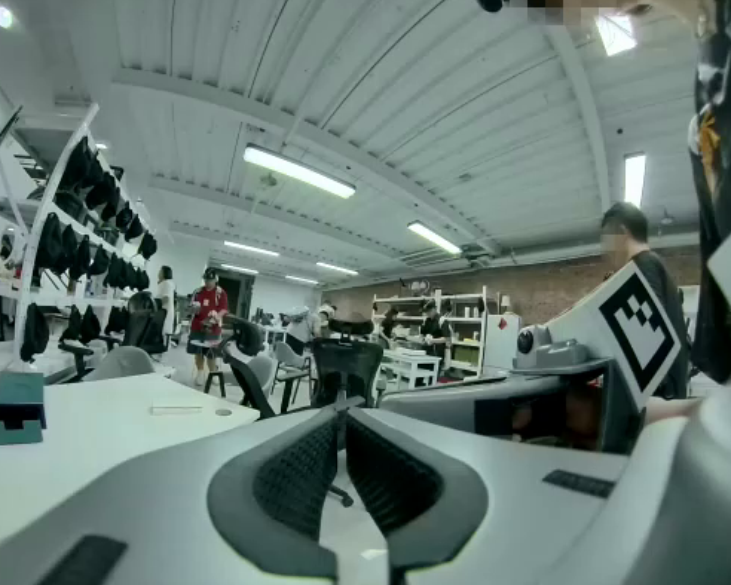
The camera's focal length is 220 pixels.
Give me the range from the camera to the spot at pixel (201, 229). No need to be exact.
13 ft

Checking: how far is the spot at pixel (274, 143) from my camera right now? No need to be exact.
7 ft

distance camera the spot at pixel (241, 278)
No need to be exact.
15 ft

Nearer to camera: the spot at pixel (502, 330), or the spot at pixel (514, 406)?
the spot at pixel (514, 406)

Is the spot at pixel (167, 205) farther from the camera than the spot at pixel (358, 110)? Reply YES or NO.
YES

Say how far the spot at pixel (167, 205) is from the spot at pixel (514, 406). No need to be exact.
17 ft

